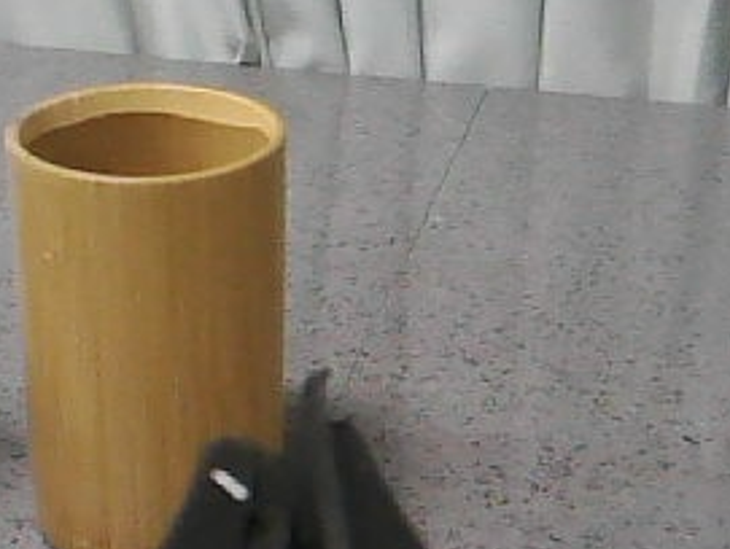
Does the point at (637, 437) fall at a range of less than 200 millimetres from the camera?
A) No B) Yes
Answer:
A)
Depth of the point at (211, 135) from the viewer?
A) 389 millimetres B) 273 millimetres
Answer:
A)
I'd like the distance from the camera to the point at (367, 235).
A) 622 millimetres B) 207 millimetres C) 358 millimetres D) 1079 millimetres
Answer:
A)
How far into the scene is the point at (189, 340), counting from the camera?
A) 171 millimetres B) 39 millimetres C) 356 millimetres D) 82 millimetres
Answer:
C)
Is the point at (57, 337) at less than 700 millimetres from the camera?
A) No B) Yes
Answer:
B)
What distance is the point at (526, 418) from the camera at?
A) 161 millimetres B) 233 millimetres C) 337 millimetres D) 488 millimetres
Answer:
D)
